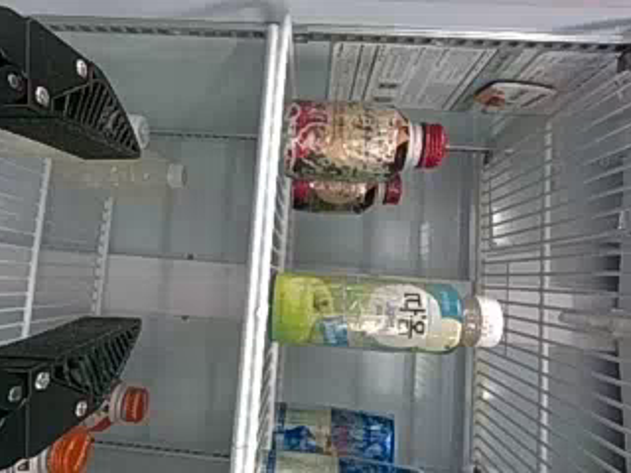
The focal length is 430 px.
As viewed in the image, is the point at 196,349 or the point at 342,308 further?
the point at 196,349

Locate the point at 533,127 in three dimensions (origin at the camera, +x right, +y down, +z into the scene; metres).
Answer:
(0.248, -0.126, 0.509)

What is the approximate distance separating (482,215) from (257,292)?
45.5cm

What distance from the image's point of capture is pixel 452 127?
0.558 metres

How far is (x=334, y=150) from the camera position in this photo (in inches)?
13.17

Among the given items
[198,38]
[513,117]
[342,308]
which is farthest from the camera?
[513,117]

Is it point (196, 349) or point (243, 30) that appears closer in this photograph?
point (243, 30)

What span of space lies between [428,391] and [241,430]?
1.404 feet

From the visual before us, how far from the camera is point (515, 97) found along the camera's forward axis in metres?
0.451

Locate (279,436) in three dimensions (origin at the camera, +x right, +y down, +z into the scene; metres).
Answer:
(-0.039, 0.207, 0.441)

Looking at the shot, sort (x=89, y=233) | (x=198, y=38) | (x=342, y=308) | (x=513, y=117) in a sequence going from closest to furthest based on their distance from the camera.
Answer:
(x=342, y=308) → (x=198, y=38) → (x=513, y=117) → (x=89, y=233)

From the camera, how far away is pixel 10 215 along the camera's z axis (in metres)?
0.460

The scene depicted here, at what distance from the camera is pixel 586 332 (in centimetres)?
58.6

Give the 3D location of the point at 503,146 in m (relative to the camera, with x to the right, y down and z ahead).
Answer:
(0.250, -0.120, 0.591)

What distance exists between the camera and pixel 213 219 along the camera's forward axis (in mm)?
656

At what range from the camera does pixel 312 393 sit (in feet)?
2.079

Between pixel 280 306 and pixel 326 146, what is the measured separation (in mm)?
128

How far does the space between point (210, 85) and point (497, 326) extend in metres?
0.372

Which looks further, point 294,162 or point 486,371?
point 486,371

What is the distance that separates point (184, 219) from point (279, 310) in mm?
385

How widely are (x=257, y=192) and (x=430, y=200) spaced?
1.413 ft

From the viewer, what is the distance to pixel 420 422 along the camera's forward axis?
2.085 ft

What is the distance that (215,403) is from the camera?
0.630 metres
